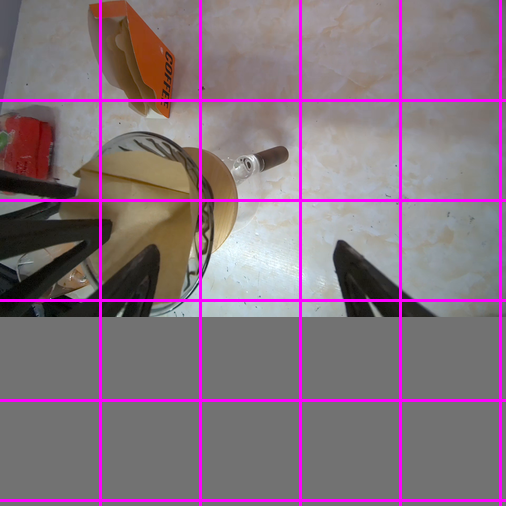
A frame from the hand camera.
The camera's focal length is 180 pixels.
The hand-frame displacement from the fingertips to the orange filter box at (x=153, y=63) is 13.6 cm to the left, 7.7 cm up and 23.4 cm forward.
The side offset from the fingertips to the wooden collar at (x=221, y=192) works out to 2.1 cm to the left.
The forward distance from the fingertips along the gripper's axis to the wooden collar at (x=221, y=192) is 6.9 cm.
